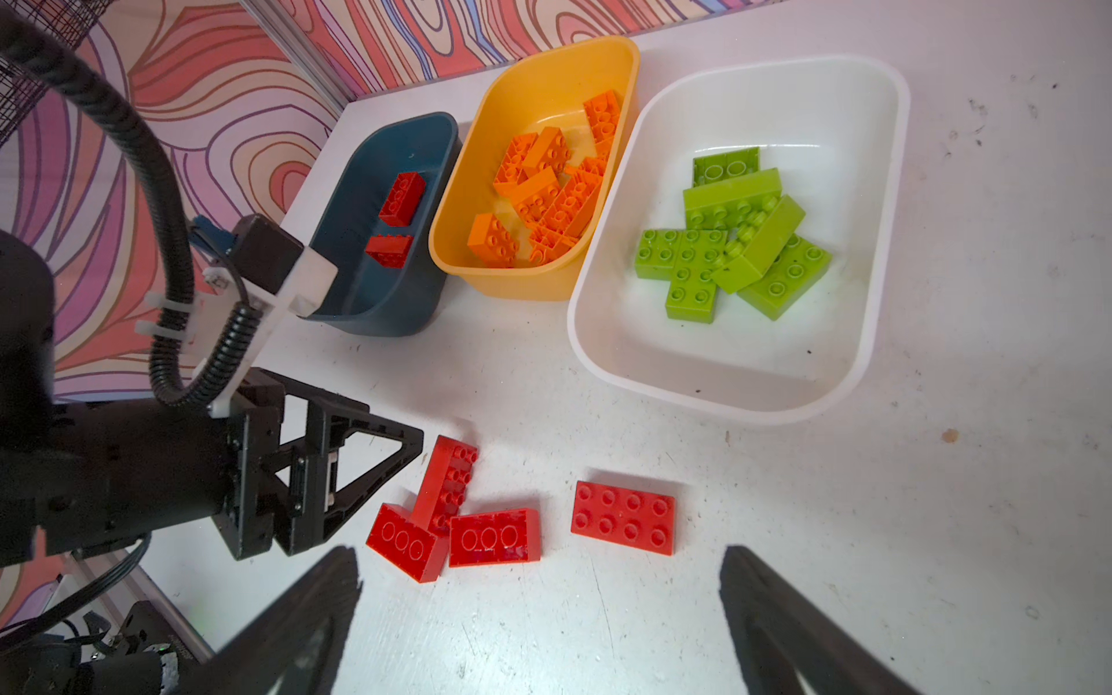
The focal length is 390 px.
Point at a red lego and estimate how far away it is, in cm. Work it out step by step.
Position in the image: (627, 517)
Edges: (574, 509), (673, 526)
Span in the image = √((673 − 574)² + (526 − 509)²) = 100 px
True span ≈ 6.2 cm
Depth = focal length × true span / span in the image = 390 × 6.2 / 100 = 24.2 cm
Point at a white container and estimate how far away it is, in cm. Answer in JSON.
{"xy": [747, 368], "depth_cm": 26.6}
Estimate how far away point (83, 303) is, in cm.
50.7
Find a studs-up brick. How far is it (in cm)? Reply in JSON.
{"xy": [399, 539], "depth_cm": 30.4}
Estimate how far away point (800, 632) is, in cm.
6.8
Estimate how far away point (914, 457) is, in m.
0.216
